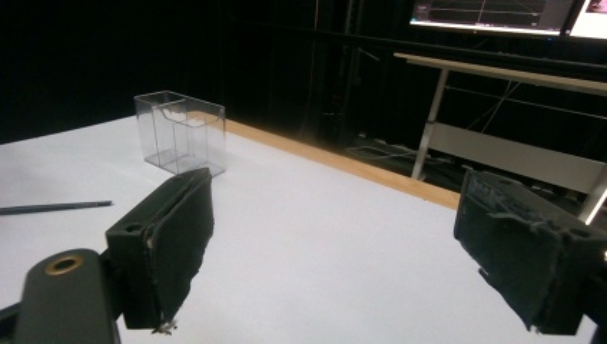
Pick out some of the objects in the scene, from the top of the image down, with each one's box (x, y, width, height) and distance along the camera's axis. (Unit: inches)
1. wooden desk: [394, 53, 213, 171], 53.0 in
2. clear acrylic pen holder: [135, 90, 91, 86], 16.4 in
3. wooden desk: [0, 118, 594, 226], 13.6 in
4. dark pen: [0, 201, 112, 14], 14.5 in

